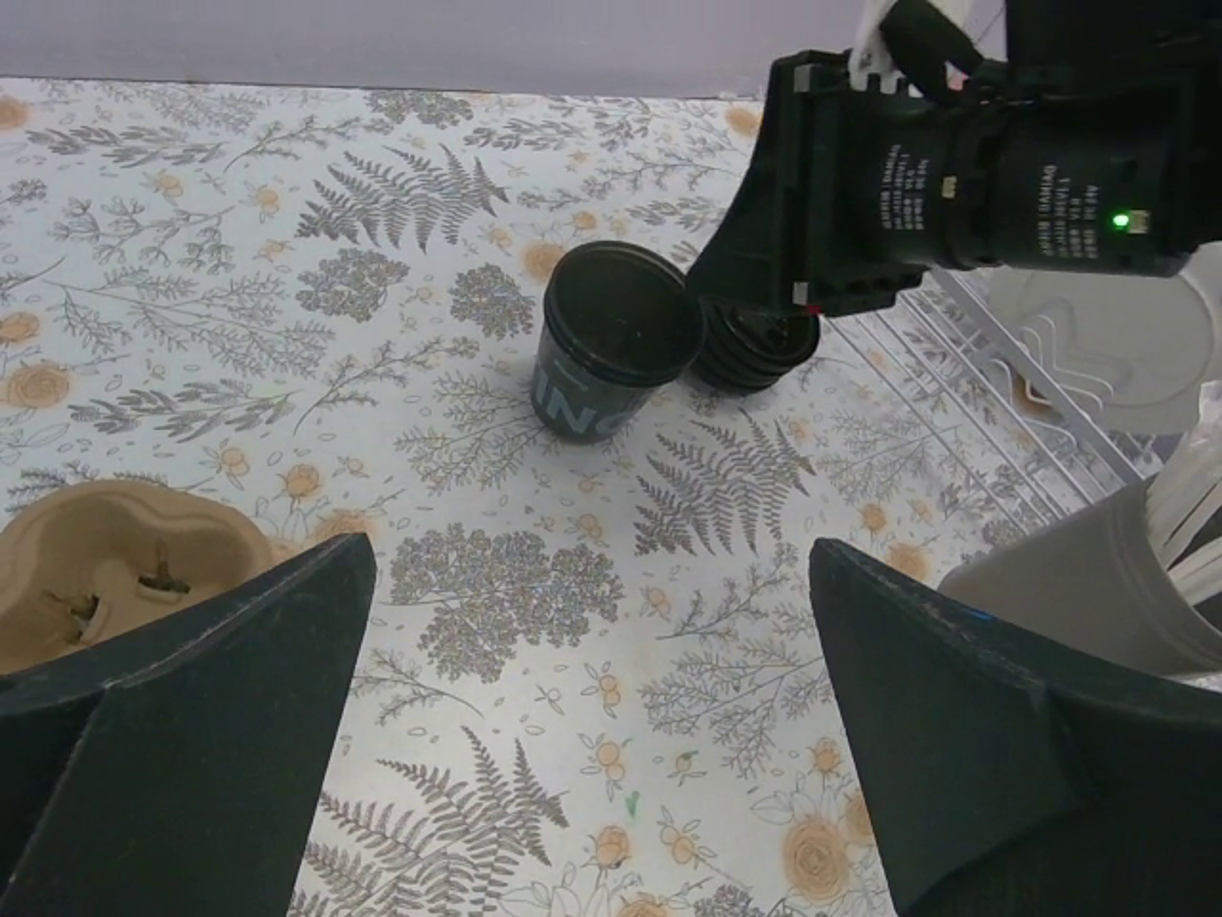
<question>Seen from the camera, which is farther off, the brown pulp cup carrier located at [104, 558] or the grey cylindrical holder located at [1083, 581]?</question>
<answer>the grey cylindrical holder</answer>
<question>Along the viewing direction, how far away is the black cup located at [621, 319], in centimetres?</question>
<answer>44.0 centimetres</answer>
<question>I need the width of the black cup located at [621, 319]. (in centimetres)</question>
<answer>8.5 centimetres</answer>
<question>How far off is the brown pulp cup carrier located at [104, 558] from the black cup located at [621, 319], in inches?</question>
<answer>11.4 inches</answer>
